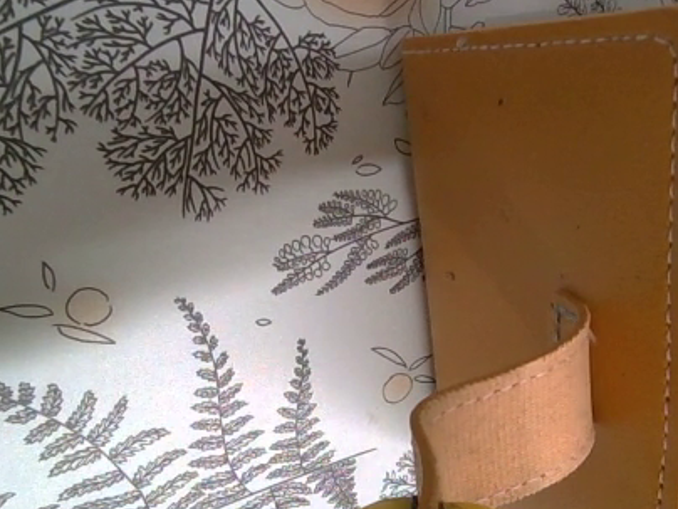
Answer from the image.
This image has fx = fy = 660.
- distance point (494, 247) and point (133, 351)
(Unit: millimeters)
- 71 mm
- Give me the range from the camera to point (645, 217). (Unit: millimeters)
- 88 mm
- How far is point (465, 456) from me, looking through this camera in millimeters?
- 91 mm
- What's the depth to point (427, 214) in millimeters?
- 143 mm
